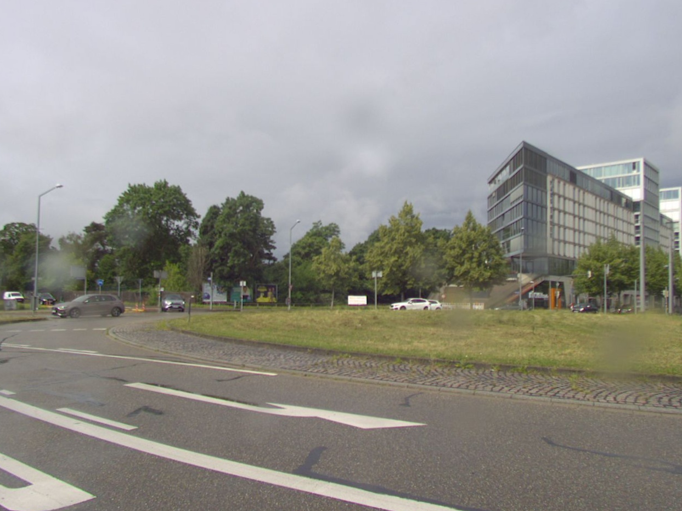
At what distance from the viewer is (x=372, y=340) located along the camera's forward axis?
14.4 meters

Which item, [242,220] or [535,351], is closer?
[535,351]

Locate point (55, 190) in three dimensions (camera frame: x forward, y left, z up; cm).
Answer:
(4439, 2358, 519)

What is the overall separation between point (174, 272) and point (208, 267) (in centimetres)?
685

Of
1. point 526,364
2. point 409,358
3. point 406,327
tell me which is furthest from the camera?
point 406,327

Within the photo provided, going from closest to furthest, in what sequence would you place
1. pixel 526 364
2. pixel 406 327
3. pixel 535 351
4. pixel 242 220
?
1. pixel 526 364
2. pixel 535 351
3. pixel 406 327
4. pixel 242 220

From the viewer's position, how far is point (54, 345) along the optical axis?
14.8 meters

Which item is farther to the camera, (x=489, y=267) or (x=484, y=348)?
(x=489, y=267)

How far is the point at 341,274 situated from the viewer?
66012mm

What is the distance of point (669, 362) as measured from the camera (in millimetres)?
9737

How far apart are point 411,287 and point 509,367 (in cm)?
5772

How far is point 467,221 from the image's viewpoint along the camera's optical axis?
70831mm

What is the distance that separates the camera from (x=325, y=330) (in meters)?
17.7

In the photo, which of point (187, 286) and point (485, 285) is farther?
point (187, 286)

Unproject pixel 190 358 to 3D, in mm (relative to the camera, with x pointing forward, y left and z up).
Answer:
(11702, 3281, -2168)

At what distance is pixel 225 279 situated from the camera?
244 feet

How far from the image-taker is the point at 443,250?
69.8 meters

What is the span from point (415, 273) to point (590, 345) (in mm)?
53036

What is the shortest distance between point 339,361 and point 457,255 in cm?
5866

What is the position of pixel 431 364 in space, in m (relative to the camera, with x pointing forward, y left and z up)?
(10.11, -1.66, -1.95)

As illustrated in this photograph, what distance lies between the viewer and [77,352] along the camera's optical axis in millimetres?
13100

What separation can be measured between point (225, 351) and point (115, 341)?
16.3 feet

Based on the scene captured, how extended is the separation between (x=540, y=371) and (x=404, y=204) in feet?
202
